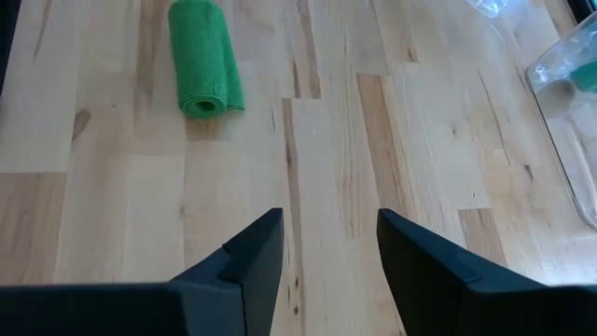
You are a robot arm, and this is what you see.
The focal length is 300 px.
The distance separating the green roll @ (208, 78) from the fingertips is 192 millimetres.
